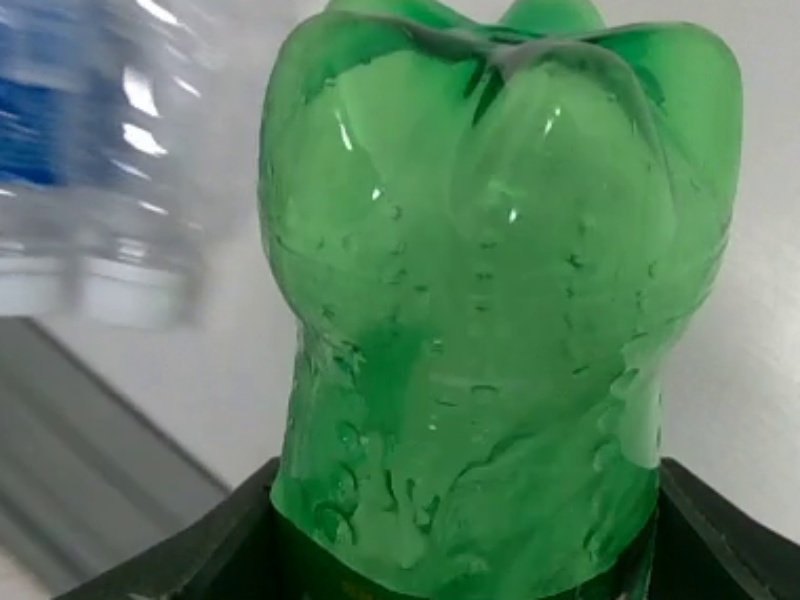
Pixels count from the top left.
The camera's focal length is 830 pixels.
By the rule that equal-sized things look smaller with distance, which of two equal-sized objects at these positions would seem smallest, the green bottle located at (497, 201) or the white cap located at (131, 295)?
[1] the white cap [2] the green bottle
Answer: [1]
Would choosing the white cap located at (131, 295) be an error if the request was for whichever of the white cap located at (131, 295) and the green bottle located at (497, 201) is further right in the image?
[1] yes [2] no
Answer: [1]
If this photo were printed on thin paper and held up to a light, would the green bottle located at (497, 201) look to the left or right of the white cap located at (131, 295) when seen from the front?
[1] right [2] left
Answer: [1]
A rope from the camera is just long enough to reach the white cap located at (131, 295). Would it reach the green bottle located at (497, 201) too?
[1] no [2] yes
Answer: [2]
